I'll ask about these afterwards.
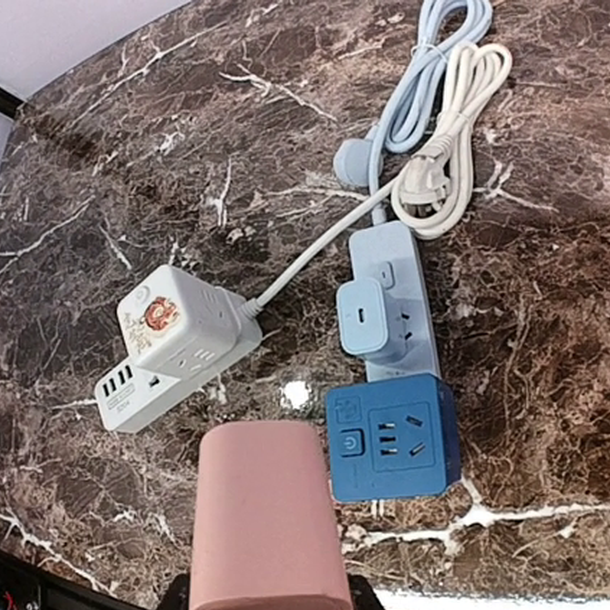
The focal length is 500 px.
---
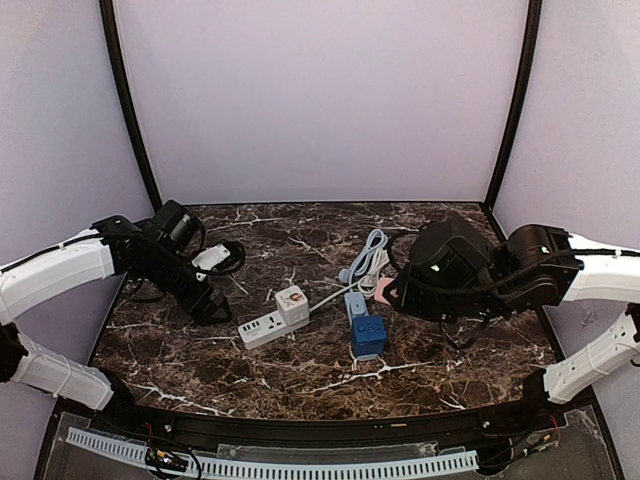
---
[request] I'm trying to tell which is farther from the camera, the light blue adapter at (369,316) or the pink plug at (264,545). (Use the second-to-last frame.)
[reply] the light blue adapter
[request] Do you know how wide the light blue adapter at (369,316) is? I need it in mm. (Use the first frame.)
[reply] 28 mm
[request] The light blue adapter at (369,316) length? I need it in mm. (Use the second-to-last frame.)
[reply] 47 mm
